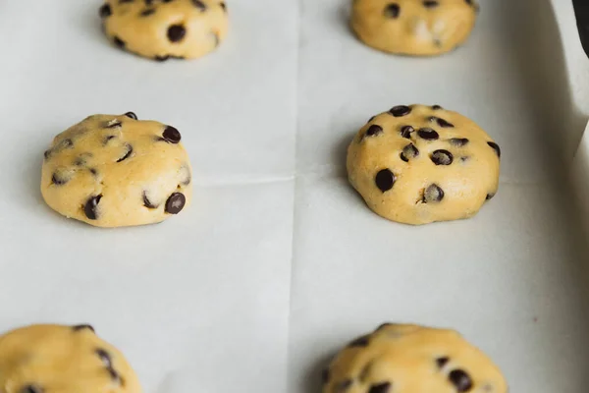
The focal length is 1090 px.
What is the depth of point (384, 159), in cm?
40.5
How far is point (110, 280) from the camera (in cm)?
38.9
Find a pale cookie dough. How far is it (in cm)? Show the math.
Pixel: (118, 171)
Endpoints: (43, 171), (190, 171)
Size in the image = 190 − 43 = 147 px
Actual size ≈ 5.4 cm
Distance from the camera = focal length × actual size / size in the image = 1090 × 5.4 / 147 = 40.0 cm
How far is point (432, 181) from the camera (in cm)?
40.0
